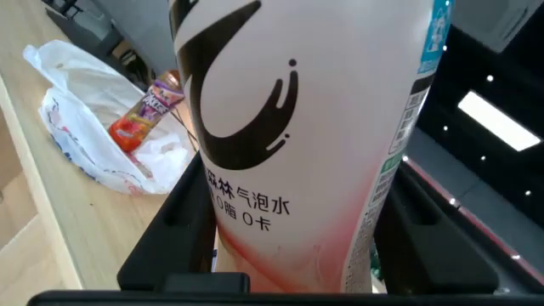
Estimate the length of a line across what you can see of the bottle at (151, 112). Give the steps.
True span ≈ 4.9 cm
Endpoints: (139, 101), (159, 119)
Span in the image = √((159 - 139)² + (119 - 101)²) = 27 px
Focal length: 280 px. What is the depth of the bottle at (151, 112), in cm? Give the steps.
Distance = focal length · true span / span in the image = 280 · 4.9 / 27 = 50.8 cm
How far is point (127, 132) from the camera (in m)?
0.519
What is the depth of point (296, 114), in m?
0.056
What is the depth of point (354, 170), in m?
0.064
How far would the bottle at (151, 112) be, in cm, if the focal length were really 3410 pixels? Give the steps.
Distance = focal length · true span / span in the image = 3410 · 4.9 / 27 = 618.9 cm
